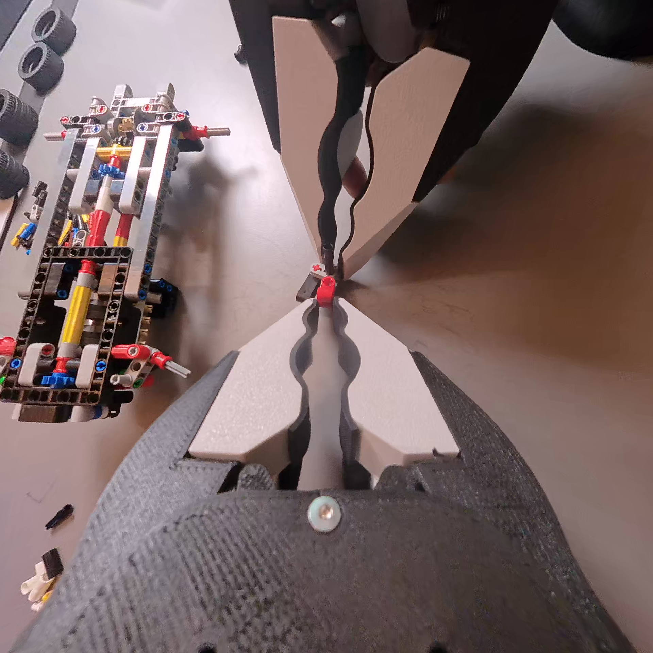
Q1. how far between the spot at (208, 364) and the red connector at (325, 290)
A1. 98 millimetres or so.

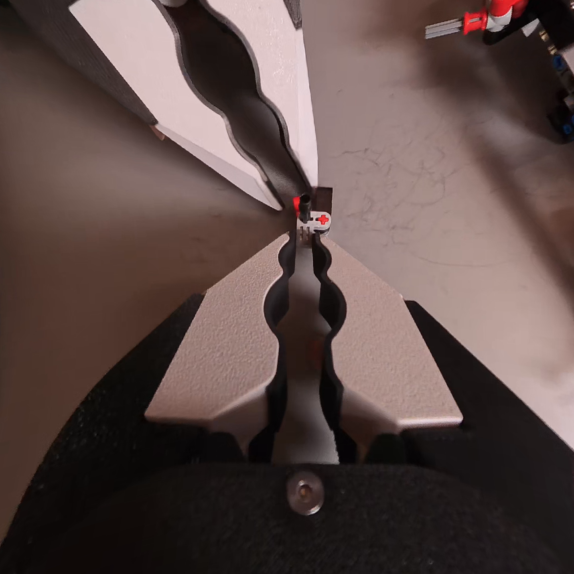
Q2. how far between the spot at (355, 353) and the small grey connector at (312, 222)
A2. 80 millimetres or so.

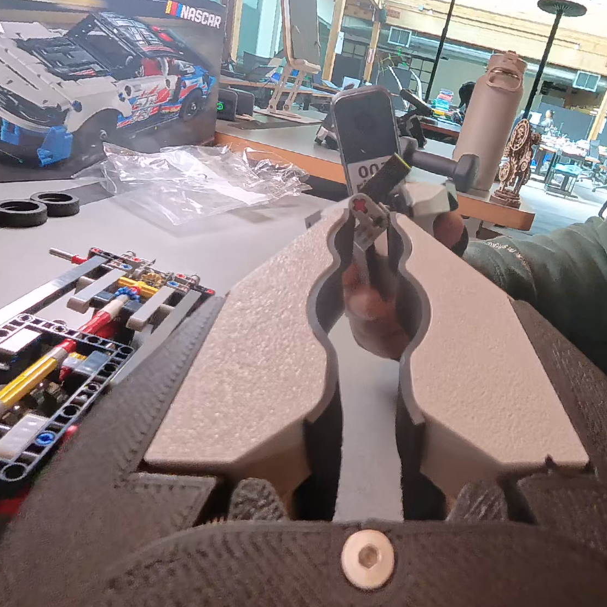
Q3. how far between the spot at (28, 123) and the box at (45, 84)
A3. 49 millimetres or so.

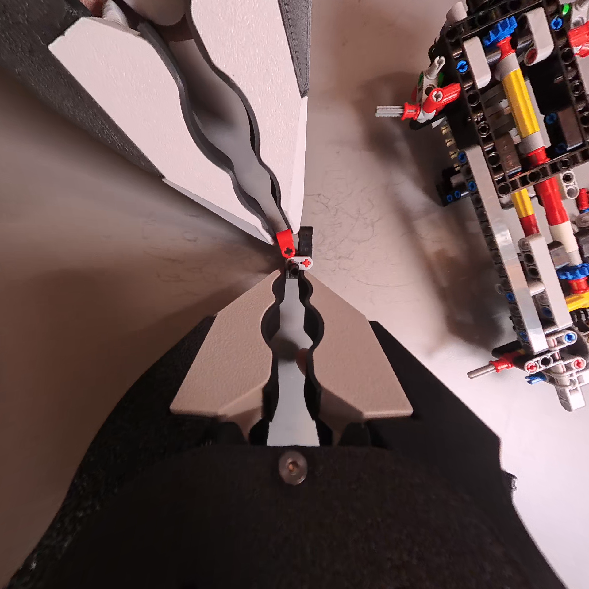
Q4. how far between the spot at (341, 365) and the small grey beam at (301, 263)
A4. 79 millimetres or so.

